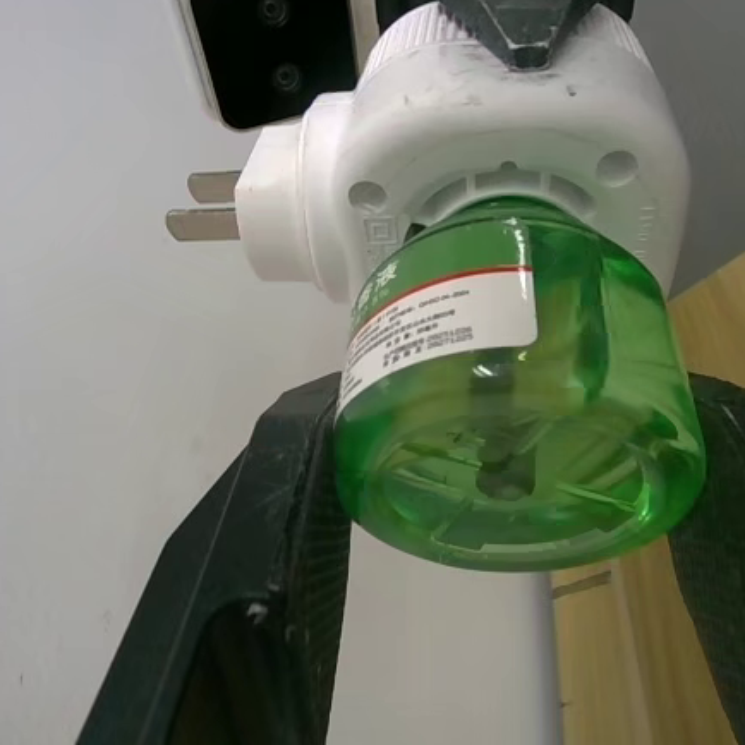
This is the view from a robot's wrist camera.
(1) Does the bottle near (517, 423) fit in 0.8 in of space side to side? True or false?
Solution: false
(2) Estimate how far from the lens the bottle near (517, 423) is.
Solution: approximately 2.7 in
